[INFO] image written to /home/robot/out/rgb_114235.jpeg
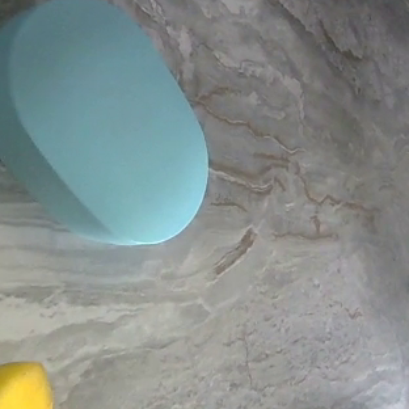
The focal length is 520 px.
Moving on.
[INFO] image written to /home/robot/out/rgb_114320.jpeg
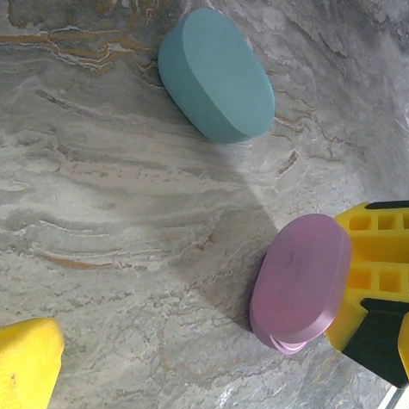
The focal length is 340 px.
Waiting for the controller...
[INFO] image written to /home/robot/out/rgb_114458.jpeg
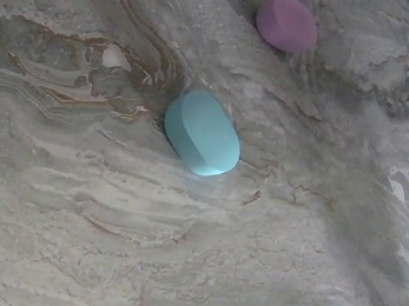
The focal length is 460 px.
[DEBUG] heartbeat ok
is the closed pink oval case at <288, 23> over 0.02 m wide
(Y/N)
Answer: Y
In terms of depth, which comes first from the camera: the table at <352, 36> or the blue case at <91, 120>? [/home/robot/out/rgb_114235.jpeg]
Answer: The blue case is closest.
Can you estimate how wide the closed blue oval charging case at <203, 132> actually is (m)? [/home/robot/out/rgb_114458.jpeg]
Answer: Around 0.044 m across.
